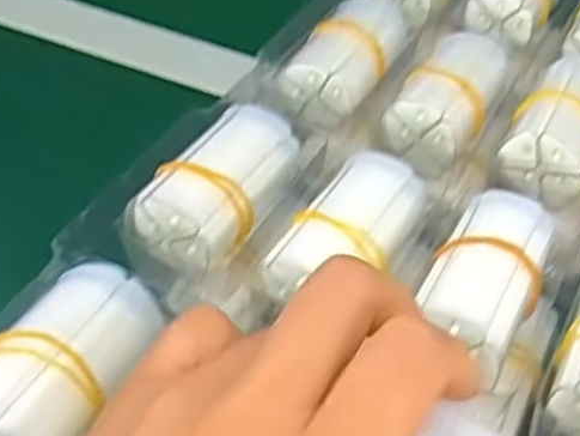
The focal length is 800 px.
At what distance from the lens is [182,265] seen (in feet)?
0.954

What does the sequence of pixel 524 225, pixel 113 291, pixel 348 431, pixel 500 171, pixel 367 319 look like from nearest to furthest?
pixel 348 431 → pixel 367 319 → pixel 113 291 → pixel 524 225 → pixel 500 171

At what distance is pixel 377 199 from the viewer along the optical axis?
29.1 cm

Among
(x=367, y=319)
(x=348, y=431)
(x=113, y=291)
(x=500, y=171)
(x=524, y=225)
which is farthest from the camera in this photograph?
(x=500, y=171)

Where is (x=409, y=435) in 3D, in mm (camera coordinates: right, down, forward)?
(25, 46, 166)

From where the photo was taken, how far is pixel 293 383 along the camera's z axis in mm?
168

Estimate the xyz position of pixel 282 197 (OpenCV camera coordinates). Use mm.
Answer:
(-3, -8, 308)

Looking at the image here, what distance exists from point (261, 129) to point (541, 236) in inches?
4.45

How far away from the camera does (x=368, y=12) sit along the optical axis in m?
0.372

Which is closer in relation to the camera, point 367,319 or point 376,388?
point 376,388

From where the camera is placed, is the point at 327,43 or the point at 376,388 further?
the point at 327,43

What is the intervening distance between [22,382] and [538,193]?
20.3cm

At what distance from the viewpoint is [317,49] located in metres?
0.351

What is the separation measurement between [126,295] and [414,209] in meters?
0.109

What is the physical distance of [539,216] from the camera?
0.284 metres

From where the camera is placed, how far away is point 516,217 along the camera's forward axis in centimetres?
28.3

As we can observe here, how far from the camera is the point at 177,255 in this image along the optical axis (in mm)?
288

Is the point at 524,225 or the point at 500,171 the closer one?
the point at 524,225

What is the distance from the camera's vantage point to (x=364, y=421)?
0.159 meters

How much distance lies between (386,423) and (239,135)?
0.558 ft

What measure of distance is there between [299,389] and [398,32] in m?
0.251

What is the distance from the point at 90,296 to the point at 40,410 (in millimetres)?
39

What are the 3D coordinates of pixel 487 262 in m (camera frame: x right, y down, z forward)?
(0.066, 0.015, 0.265)
